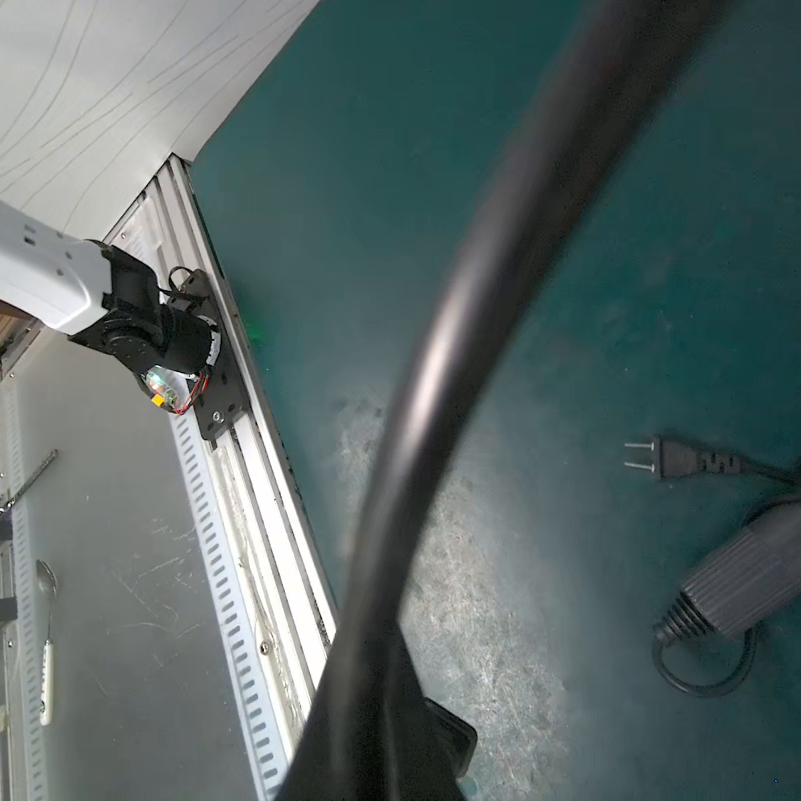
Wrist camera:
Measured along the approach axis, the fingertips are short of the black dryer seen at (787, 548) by 10.7 cm.
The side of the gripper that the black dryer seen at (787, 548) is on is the right.
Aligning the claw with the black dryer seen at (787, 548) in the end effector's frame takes 21.0 cm to the right and 7.8 cm down.
